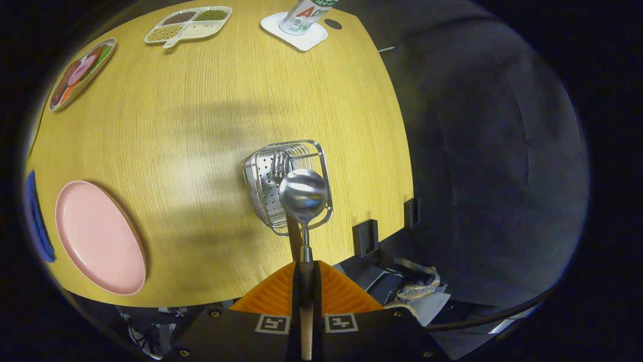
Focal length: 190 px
camera range to the surface at x=447, y=279: 851 mm
range to the surface at x=154, y=129: 191 mm
depth at the surface at x=233, y=130: 258 mm
the surface at x=222, y=212 / the surface at x=154, y=129 distance: 179 mm
the surface at x=370, y=108 camera range: 413 mm
straight-line distance the surface at x=370, y=108 to the surface at x=443, y=97: 418 mm
lens-to-surface at x=443, y=97 distance: 560 mm
the surface at x=195, y=286 depth: 213 mm
